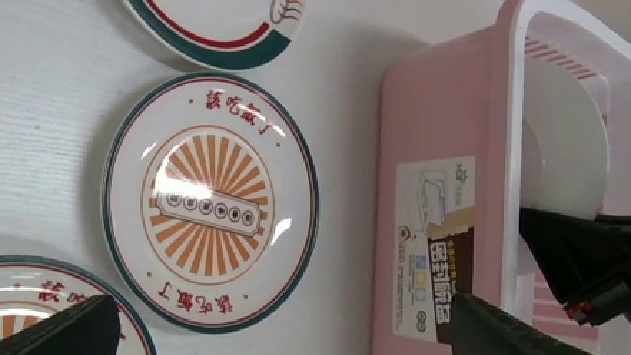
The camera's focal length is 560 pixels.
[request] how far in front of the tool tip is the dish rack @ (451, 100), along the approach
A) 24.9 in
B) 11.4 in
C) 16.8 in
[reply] B)
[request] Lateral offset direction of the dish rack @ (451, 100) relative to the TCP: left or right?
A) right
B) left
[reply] A)
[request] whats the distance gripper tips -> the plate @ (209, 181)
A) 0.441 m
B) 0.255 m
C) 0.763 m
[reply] B)
